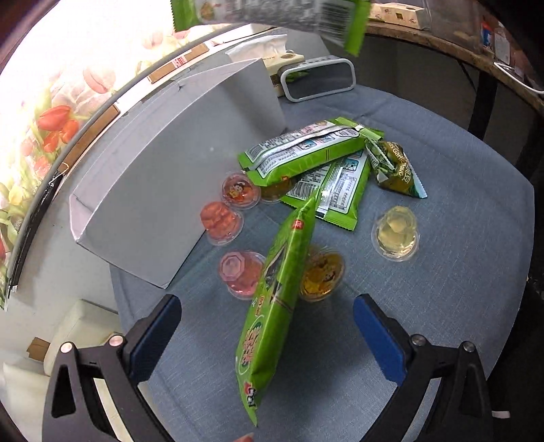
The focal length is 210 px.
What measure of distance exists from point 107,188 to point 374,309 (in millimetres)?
387

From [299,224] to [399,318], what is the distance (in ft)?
0.364

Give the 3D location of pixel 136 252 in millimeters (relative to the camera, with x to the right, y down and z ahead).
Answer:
(-124, 17, 170)

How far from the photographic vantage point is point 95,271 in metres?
0.485

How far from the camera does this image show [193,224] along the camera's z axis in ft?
0.715

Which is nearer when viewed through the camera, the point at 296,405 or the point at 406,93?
the point at 296,405

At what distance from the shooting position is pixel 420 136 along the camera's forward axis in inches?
8.03

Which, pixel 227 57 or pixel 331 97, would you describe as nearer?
pixel 331 97

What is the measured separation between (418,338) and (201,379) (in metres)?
0.177

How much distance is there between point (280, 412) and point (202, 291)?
0.448ft

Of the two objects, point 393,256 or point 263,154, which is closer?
point 393,256

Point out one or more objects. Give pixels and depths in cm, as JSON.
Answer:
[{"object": "blue cloth", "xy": [442, 306], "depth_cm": 12.0}, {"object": "box", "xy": [153, 183], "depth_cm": 16.1}, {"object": "long green snack packet", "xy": [277, 299], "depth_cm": 10.3}]

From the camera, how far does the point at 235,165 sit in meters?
0.236

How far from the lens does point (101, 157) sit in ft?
0.788

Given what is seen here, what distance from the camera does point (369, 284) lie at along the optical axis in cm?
15.3

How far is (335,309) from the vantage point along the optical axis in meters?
0.153

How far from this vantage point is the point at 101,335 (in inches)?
19.46

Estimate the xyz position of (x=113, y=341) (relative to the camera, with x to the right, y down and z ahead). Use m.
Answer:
(-0.063, 0.043, 0.060)
